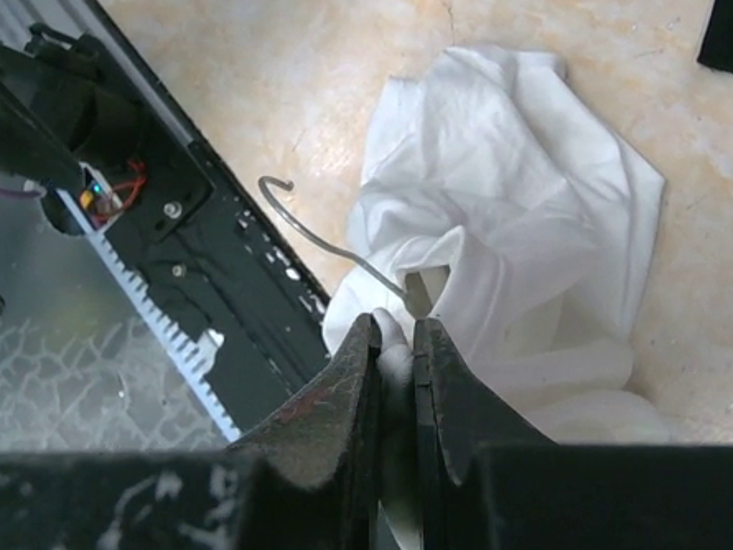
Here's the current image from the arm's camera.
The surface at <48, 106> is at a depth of 18 inches.
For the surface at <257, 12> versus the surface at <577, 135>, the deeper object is the surface at <257, 12>.
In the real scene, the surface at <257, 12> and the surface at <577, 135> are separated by 11 inches, point to point.
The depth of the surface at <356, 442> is 3 inches.
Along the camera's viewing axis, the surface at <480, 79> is 17 inches out.
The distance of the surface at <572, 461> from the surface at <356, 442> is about 2 inches.
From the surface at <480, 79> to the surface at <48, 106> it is 12 inches.
